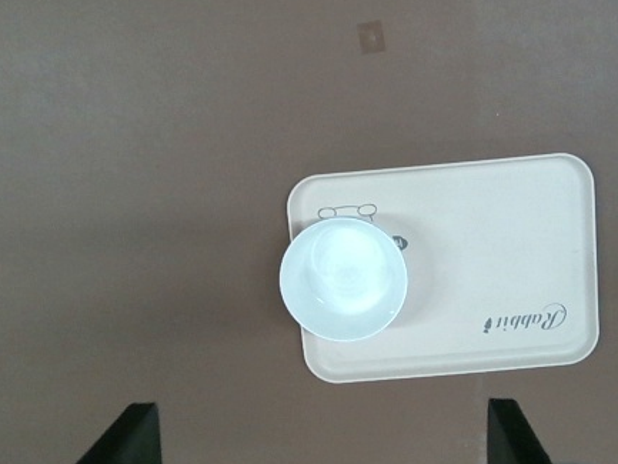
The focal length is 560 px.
**Determine the axial distance between the fingertips and the white bowl at (343, 267). (in millimetres) A rough figure will do. Tell me briefly.**
386 millimetres.

